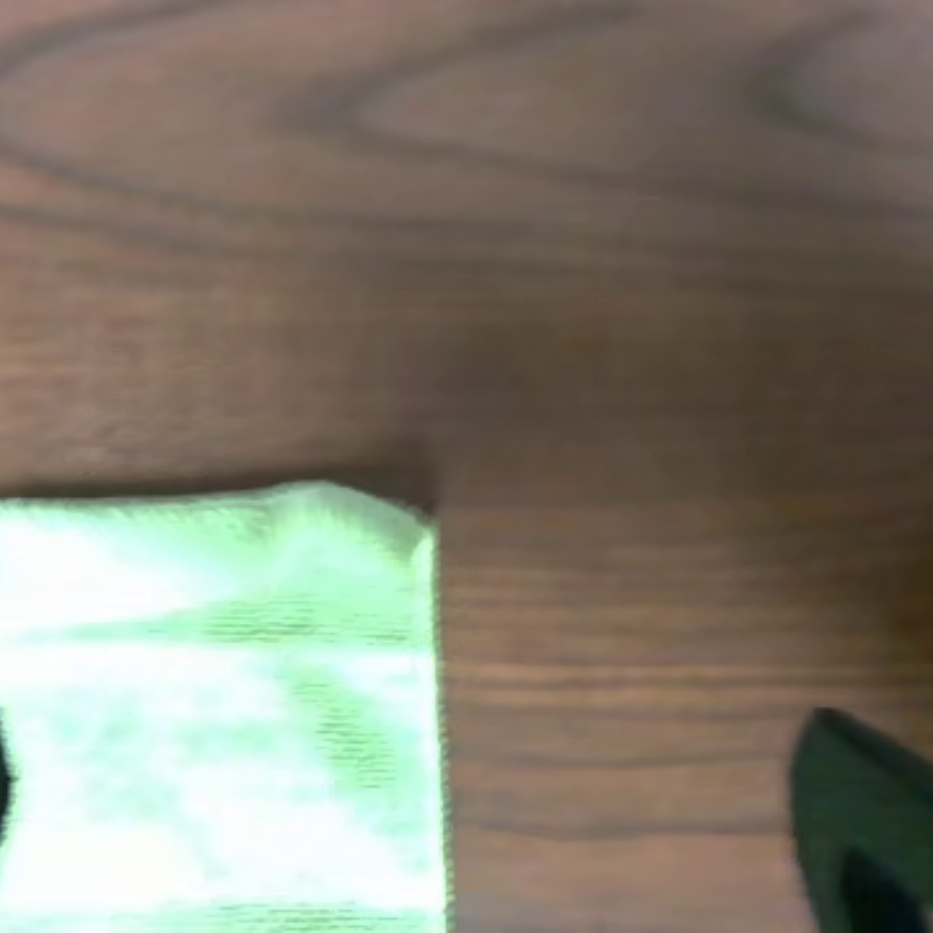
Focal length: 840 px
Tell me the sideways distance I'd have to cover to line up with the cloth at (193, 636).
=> 5.1cm left.
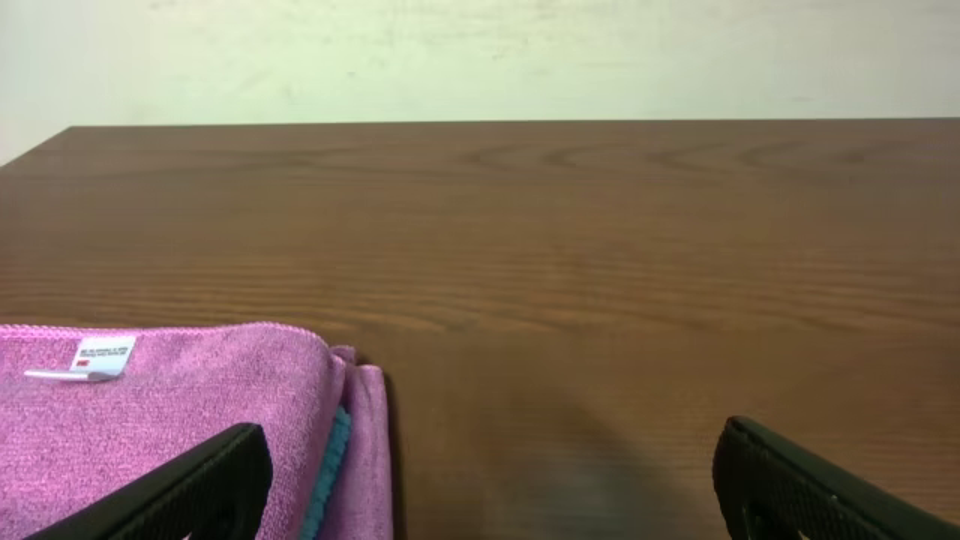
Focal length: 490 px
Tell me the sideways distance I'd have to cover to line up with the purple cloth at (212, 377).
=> 10.8cm left.
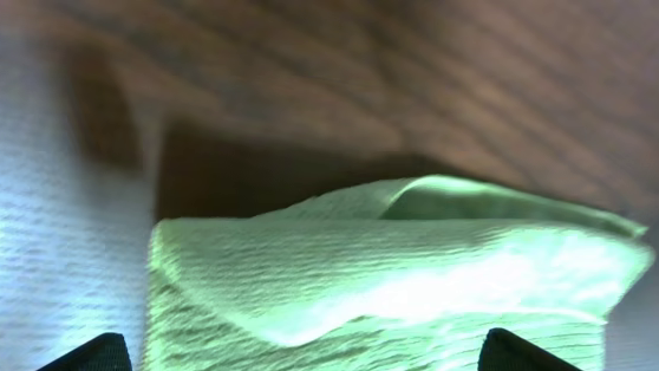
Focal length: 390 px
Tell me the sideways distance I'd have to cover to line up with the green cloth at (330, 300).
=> 1.2cm right.
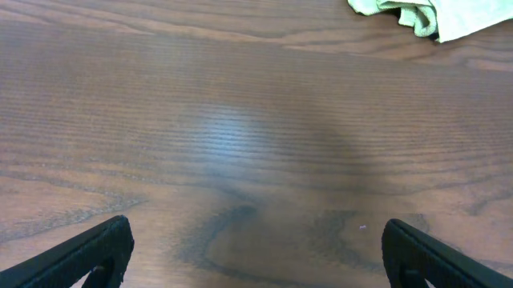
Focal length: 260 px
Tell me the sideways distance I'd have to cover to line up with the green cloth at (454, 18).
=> 24.0cm right.
